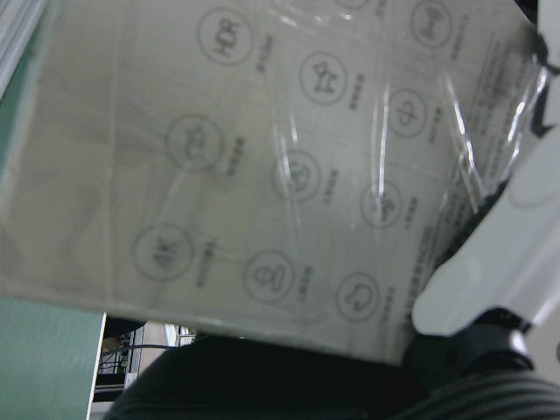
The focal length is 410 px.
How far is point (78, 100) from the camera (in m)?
0.073
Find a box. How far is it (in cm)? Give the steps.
Pixel: (262, 175)
Edges: (21, 105), (494, 190)
Apparent span = √((494 − 21)² + (190 − 105)²) = 481 px
Physical span ≈ 10.4 cm
Distance from the camera = focal length × physical span / apparent span = 410 × 10.4 / 481 = 8.9 cm
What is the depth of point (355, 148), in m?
0.089
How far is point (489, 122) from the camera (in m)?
0.101
